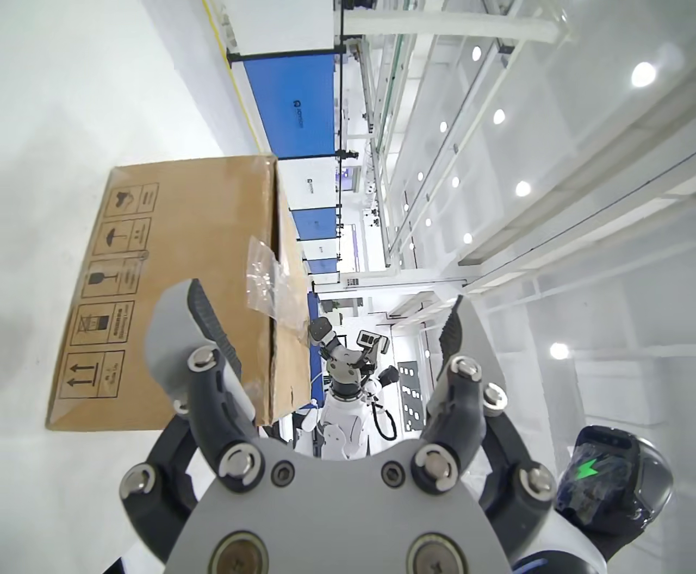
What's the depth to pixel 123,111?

Approx. 10.1in

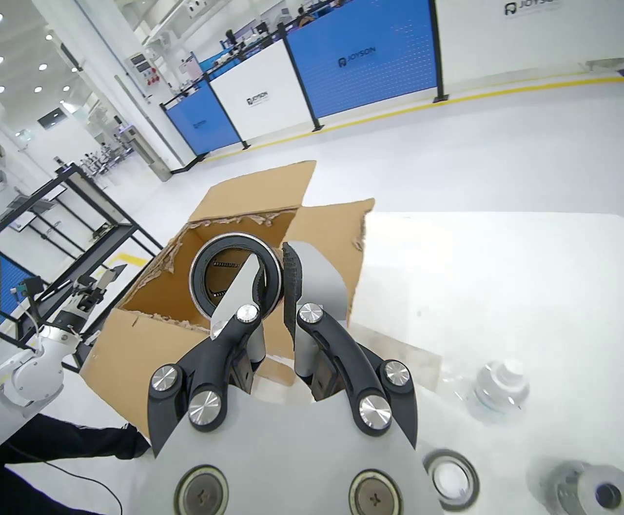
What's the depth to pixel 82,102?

Approx. 160.6in

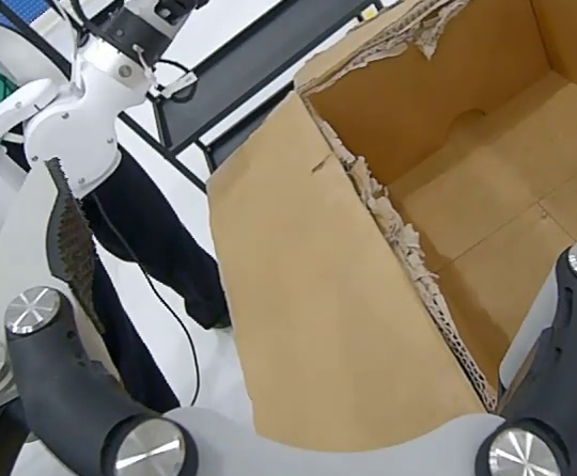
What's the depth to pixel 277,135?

Approx. 16.6in

